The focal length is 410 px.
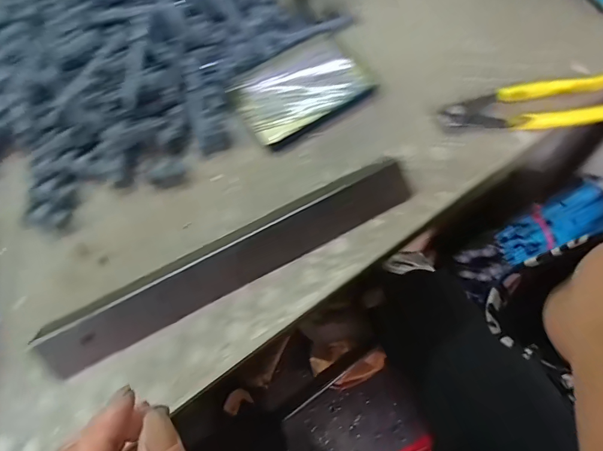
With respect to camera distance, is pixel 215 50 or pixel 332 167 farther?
pixel 215 50

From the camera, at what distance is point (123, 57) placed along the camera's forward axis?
0.394 m

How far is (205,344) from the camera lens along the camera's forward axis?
0.314 m

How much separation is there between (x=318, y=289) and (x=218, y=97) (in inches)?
8.32

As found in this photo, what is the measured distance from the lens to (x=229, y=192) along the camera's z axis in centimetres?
37.7

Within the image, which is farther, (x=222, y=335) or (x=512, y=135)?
(x=512, y=135)

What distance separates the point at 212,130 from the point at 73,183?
0.437 feet

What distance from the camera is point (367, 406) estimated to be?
960 millimetres

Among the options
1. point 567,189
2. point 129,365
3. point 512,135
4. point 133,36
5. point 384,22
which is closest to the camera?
point 129,365

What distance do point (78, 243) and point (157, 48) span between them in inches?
7.60

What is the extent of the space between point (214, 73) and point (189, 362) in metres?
0.268

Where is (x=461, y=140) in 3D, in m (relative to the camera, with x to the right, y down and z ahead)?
(0.145, -0.076, 0.365)

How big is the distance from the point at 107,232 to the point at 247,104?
172mm

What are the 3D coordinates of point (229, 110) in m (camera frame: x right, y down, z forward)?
(-0.068, -0.108, 0.399)

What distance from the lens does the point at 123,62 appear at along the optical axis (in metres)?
0.392

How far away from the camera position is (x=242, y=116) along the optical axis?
399mm

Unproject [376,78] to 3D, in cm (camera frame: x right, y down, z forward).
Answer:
(7.5, -14.4, 40.7)

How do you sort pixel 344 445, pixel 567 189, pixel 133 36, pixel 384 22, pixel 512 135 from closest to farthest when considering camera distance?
pixel 512 135, pixel 133 36, pixel 384 22, pixel 567 189, pixel 344 445

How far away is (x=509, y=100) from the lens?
0.372 meters

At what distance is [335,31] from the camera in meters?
0.436

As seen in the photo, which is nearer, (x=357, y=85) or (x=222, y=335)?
(x=222, y=335)

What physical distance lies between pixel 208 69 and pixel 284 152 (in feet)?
0.362

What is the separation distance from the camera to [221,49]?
1.360 feet
